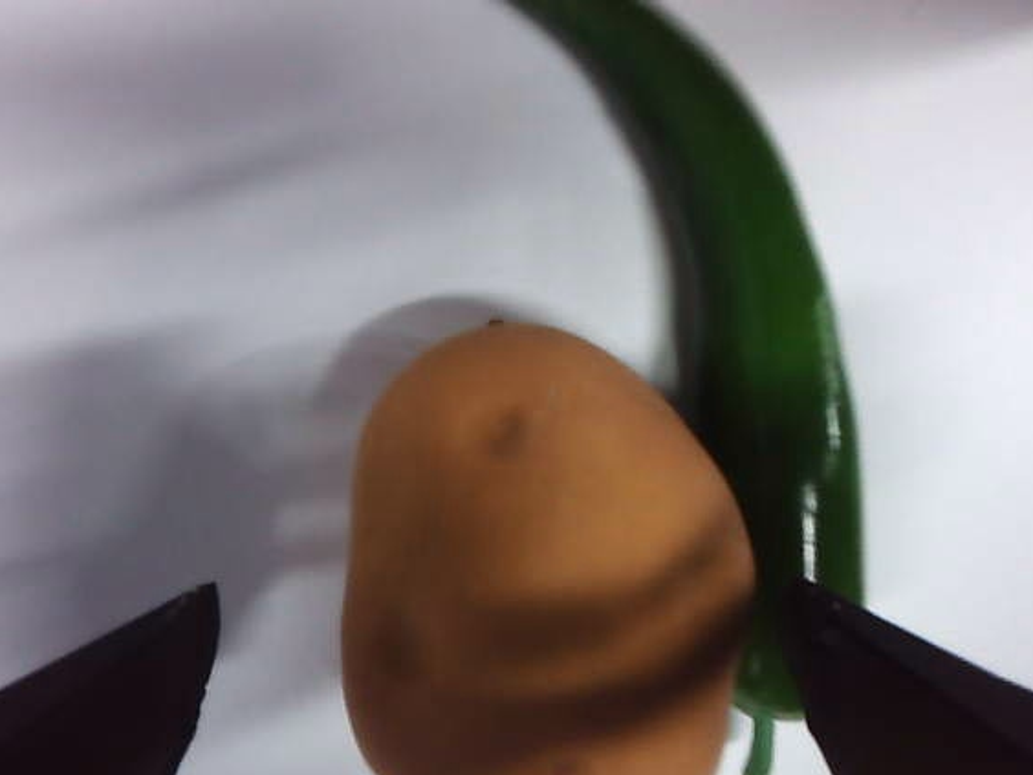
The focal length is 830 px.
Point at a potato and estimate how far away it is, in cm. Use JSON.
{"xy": [544, 607], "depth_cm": 11.4}
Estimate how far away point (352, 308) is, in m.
0.17
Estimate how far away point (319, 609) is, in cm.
17.3
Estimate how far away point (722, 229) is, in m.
0.15
